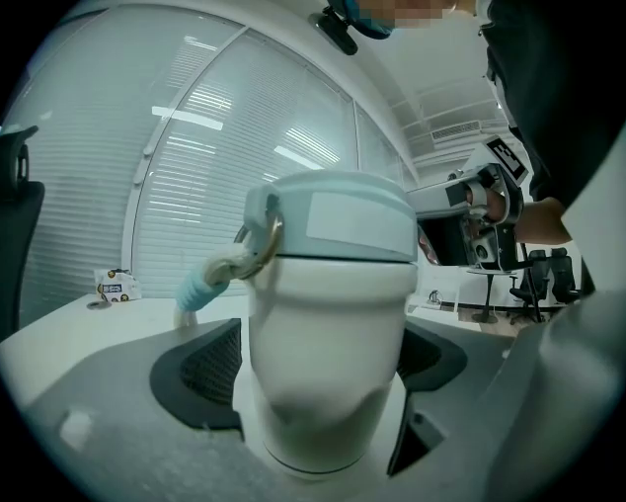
How far from the camera would you say the spot at pixel <207, 198> is, in m? Round it. Number only. 0.43
In this picture, how far from the camera is the spot at pixel <417, 164>, in m? Round it. Number only. 2.17
depth from camera for the spot at pixel <283, 160>
[m] Round it. Number only. 0.61
Estimate the camera's range to the spot at pixel <390, 157>. [m] Round it. Number only. 1.44
From the spot at pixel <390, 157>, how far is the spot at pixel <283, 160>, in m? Round it. Number only. 1.49
The spot at pixel <198, 144> — depth, in m? Round it. Number only. 0.38
Tell me how far it is between the spot at pixel <198, 144> and the spot at pixel <207, 198>. [m] Round it. Number only. 0.21
